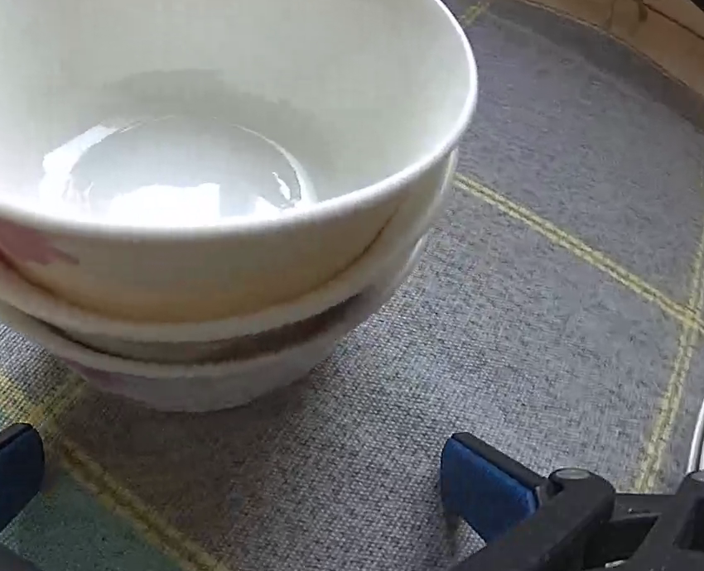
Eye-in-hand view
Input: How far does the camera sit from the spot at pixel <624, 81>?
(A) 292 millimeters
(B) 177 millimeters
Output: (A)
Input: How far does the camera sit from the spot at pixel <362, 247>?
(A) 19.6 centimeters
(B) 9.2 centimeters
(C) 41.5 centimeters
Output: (B)
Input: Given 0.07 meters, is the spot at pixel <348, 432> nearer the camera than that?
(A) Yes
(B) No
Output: (B)
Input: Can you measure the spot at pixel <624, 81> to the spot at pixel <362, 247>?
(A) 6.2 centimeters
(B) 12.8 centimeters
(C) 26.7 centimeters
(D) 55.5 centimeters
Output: (C)
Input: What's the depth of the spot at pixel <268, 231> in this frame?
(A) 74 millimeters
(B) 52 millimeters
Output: (A)
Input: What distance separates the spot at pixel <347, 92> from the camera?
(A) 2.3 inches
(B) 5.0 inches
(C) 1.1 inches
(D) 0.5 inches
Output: (B)
